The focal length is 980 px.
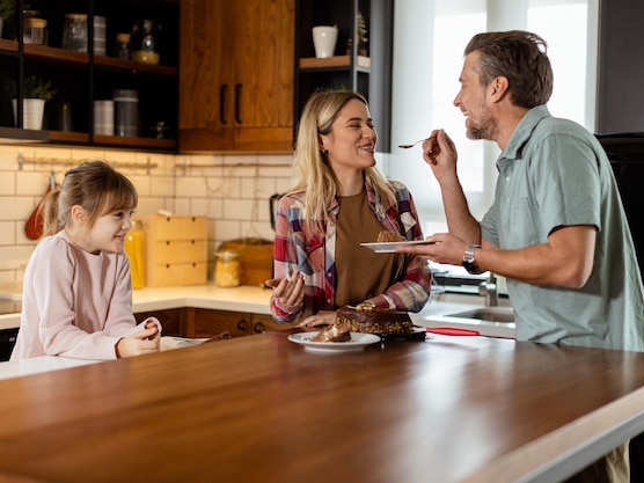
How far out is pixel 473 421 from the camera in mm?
1522

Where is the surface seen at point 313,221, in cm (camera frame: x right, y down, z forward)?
(-3, -6, 303)

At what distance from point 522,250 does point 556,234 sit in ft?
0.29

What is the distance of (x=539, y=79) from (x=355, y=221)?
774 millimetres

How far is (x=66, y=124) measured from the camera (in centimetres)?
451

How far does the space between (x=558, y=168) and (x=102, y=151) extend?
3.10 m

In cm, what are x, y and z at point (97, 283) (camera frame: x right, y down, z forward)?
(-67, 12, 293)

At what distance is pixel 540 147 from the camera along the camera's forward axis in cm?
238

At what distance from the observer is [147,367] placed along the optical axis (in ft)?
6.36

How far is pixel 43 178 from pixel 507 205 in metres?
2.76

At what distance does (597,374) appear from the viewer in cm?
197

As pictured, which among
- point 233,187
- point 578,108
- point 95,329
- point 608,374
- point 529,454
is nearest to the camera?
point 529,454

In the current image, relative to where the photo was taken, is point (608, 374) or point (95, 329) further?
point (95, 329)

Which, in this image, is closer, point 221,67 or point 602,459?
point 602,459

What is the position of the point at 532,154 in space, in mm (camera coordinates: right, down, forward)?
(519, -215, 2427)

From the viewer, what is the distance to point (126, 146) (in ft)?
15.6

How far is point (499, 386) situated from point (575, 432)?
28cm

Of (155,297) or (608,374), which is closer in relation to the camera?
(608,374)

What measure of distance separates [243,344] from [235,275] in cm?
267

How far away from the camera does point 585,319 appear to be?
7.91ft

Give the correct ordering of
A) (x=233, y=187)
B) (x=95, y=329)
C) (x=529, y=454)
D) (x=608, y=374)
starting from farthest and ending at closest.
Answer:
(x=233, y=187), (x=95, y=329), (x=608, y=374), (x=529, y=454)

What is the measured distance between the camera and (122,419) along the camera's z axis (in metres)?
1.47

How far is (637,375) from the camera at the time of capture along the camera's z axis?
1974 millimetres
